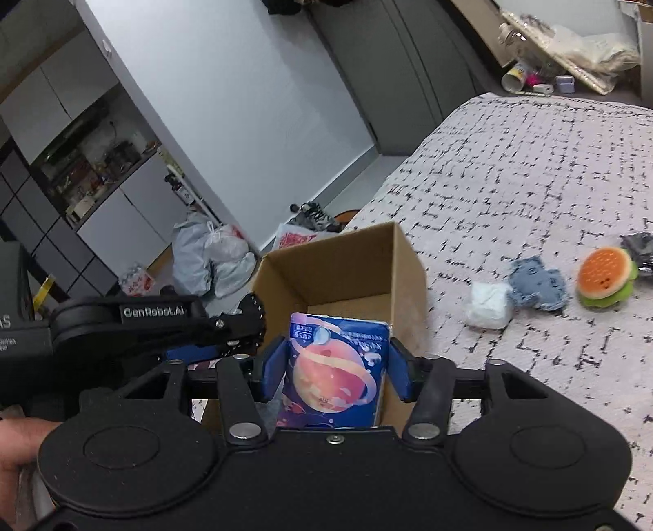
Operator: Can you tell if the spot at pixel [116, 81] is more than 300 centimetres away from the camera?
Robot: nope
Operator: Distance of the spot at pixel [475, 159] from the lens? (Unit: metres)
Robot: 0.415 metres
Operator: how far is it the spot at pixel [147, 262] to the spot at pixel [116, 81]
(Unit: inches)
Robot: 59.0 inches
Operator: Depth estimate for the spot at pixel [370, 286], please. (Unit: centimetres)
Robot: 31.9 centimetres
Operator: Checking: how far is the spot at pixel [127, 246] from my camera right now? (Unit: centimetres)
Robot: 188.9 centimetres
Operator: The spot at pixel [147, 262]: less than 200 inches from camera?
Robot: yep
